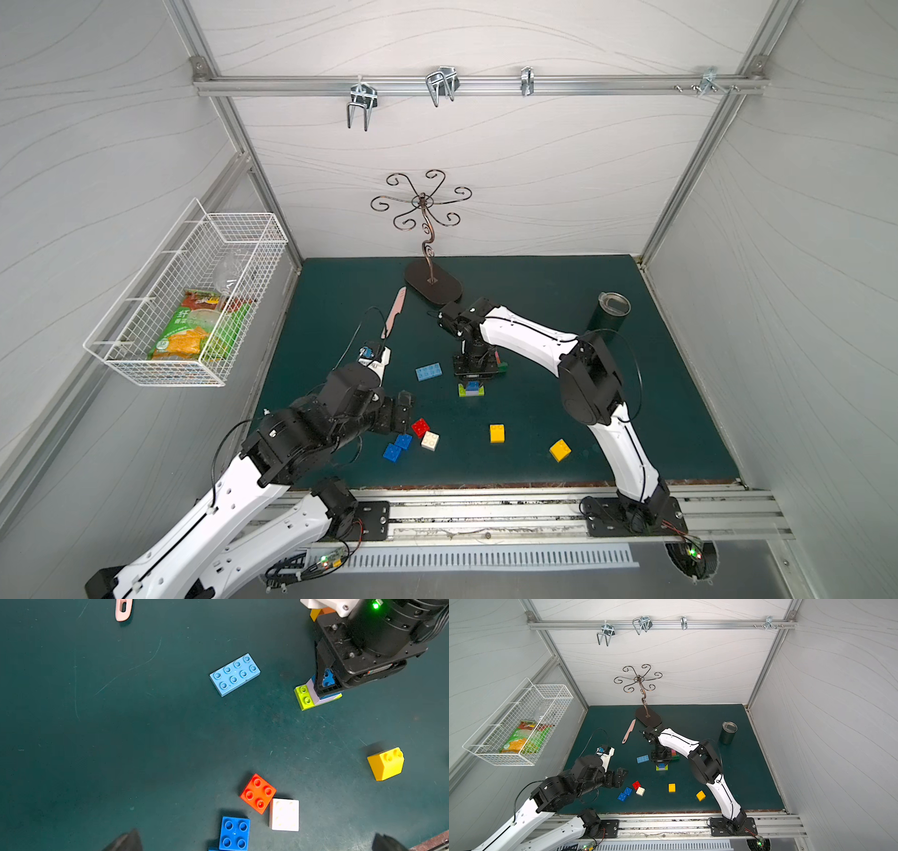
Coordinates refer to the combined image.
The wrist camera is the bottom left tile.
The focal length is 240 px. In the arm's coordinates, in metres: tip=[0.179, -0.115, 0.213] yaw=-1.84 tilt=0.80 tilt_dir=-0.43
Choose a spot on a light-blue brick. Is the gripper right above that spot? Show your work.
Light-blue brick: pixel (234, 674)
Going straight down, the gripper lands at: (230, 816)
Error right in the image ≈ 0.001 m
Error up in the image ≈ 0.166 m
Image right, in the arm's axes = (cos(yaw), sin(yaw)) = (cos(-1.84), sin(-1.84)) = (-0.266, -0.964)
Image up, in the arm's axes = (-sin(yaw), cos(yaw)) = (0.964, -0.266)
Move = error right × image right + error up × image up = 0.001 × (-0.266, -0.964) + 0.166 × (0.964, -0.266) = (0.160, -0.045) m
New position = tip + move = (0.179, -0.115) + (0.160, -0.045) = (0.339, -0.160) m
Length of the move = √(0.160² + (-0.045)²) = 0.166 m
Lined up (within 0.02 m)? 0.166 ≥ 0.02, so no
